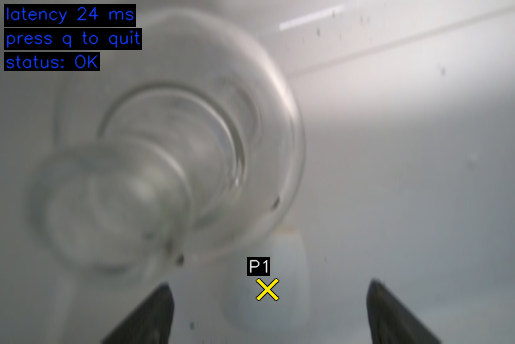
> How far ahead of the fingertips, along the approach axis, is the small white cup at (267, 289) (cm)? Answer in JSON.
{"result_cm": 3.3}
